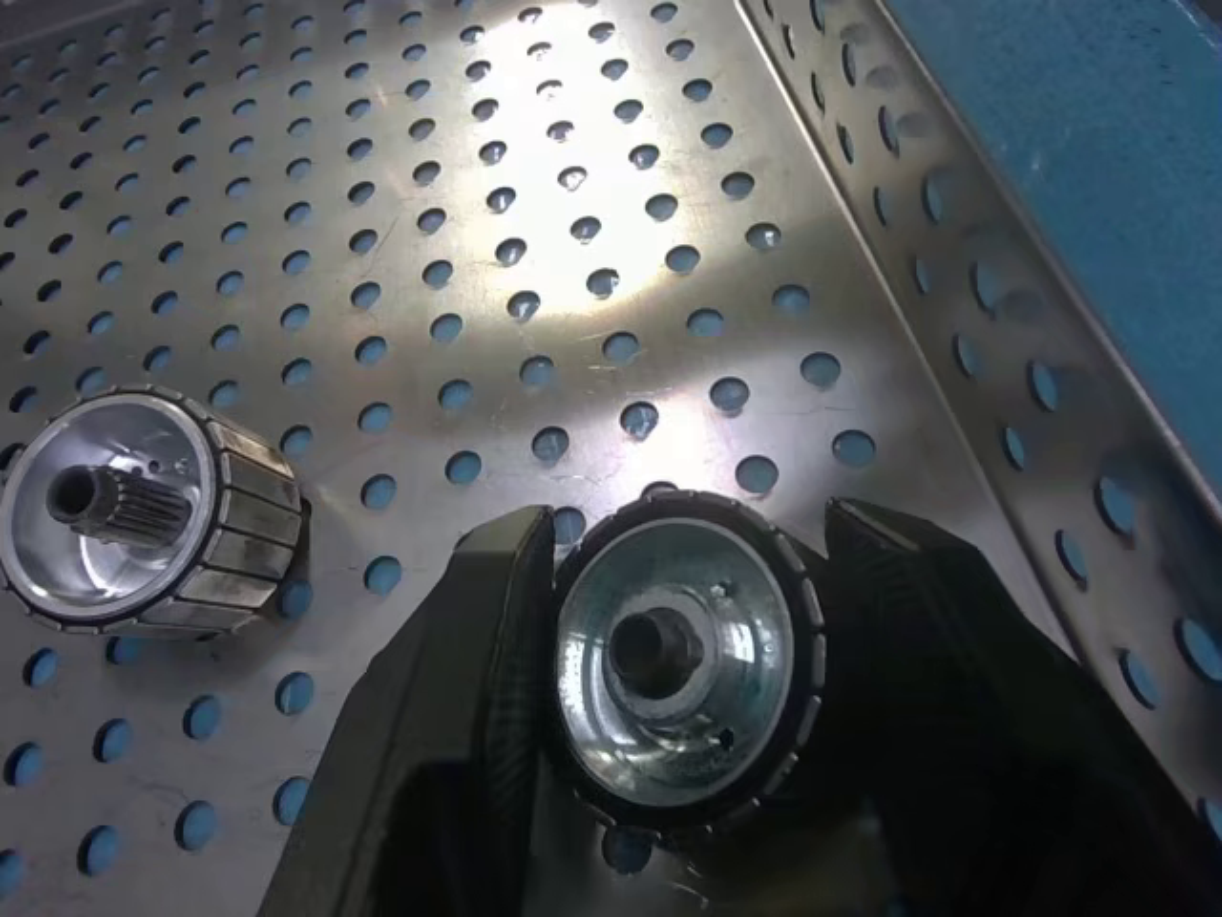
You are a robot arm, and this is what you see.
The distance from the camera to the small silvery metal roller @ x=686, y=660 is 3.4 inches.
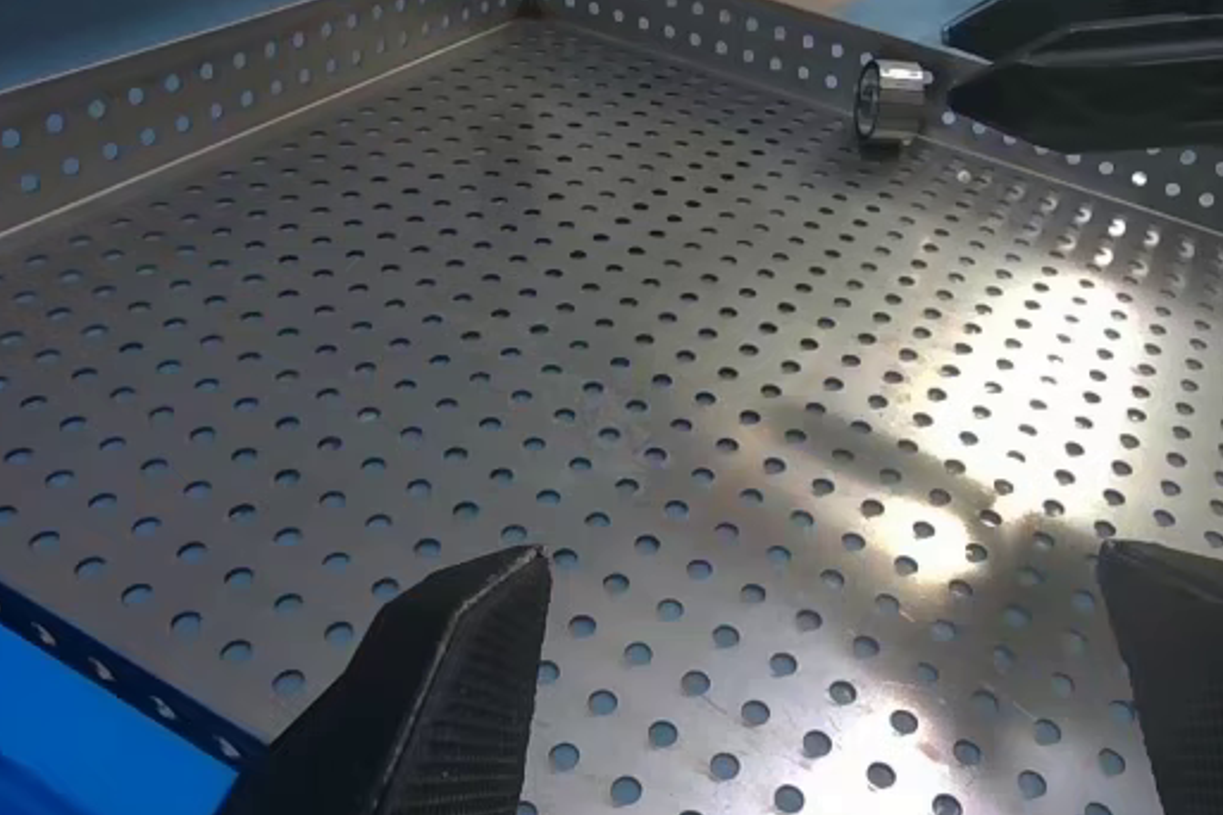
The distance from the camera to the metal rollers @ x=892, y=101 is 15.9 inches.
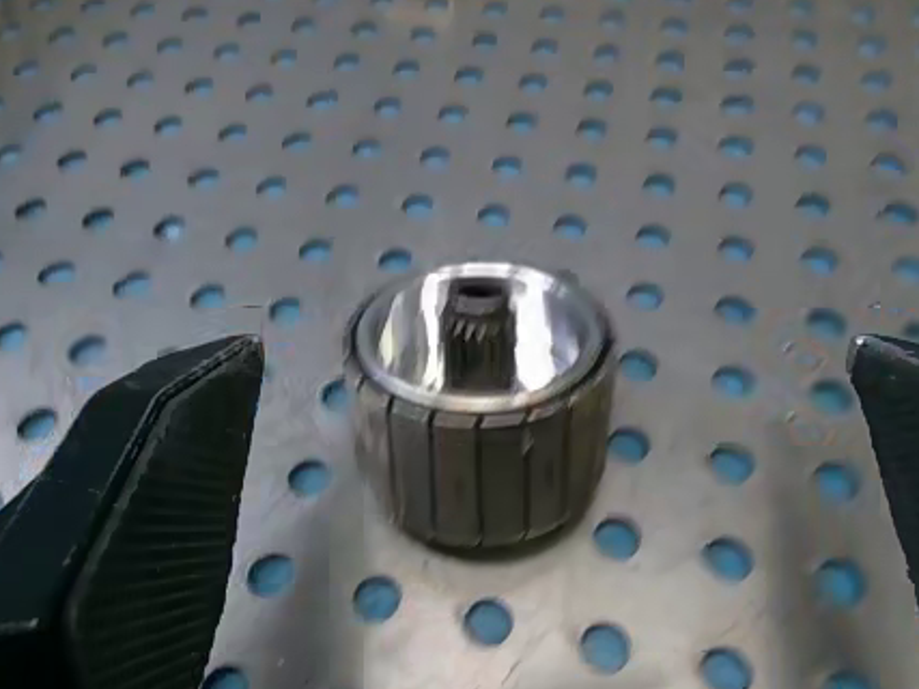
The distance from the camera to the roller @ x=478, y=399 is 4.2 inches.
